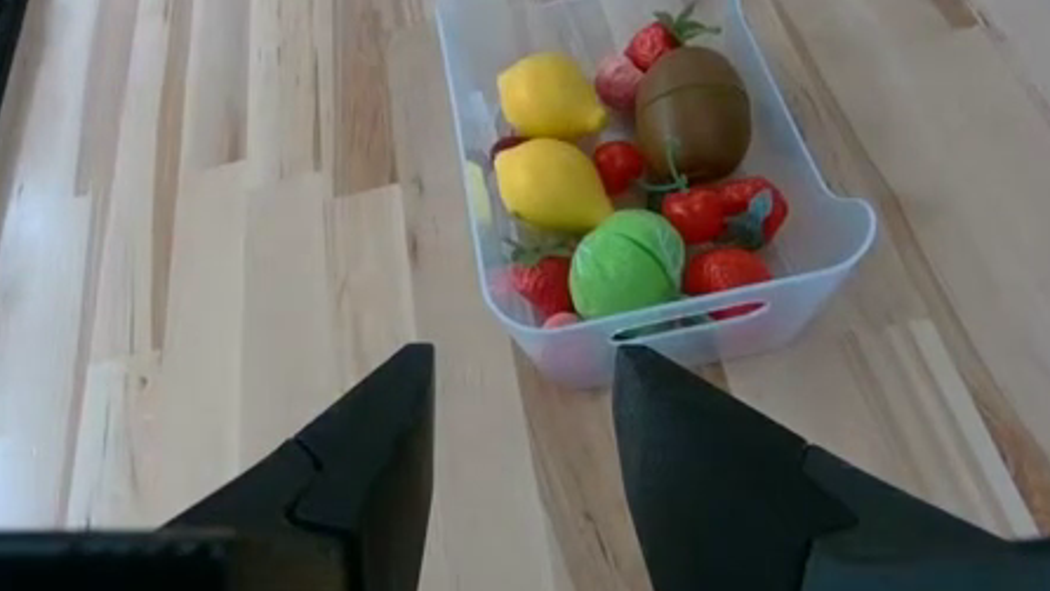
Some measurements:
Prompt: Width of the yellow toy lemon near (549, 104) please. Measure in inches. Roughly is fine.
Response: 2 inches

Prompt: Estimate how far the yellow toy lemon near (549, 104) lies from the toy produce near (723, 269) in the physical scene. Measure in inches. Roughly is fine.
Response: 5 inches

